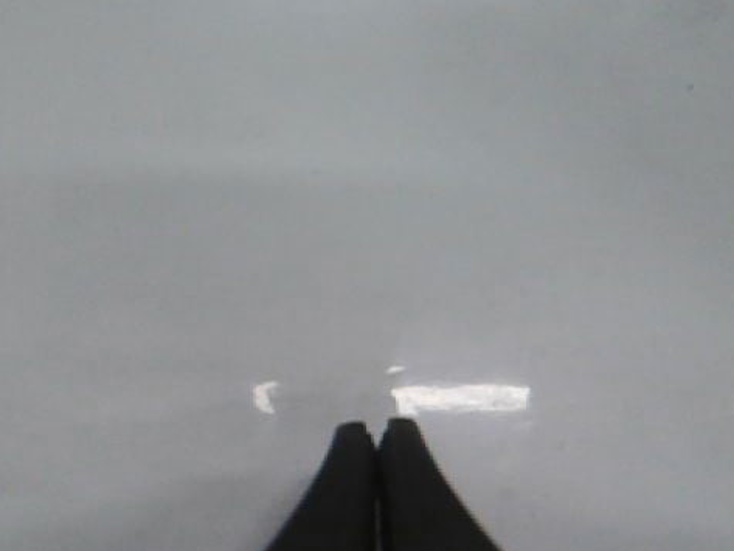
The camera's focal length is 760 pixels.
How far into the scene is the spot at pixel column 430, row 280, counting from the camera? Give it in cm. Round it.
15cm
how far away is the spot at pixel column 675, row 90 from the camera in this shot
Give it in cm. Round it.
15cm
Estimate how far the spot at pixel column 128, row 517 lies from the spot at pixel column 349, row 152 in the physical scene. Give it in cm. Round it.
8cm
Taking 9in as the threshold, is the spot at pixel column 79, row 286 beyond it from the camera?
no
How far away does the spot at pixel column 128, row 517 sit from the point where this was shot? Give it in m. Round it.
0.14m
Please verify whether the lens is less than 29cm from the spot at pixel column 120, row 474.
yes
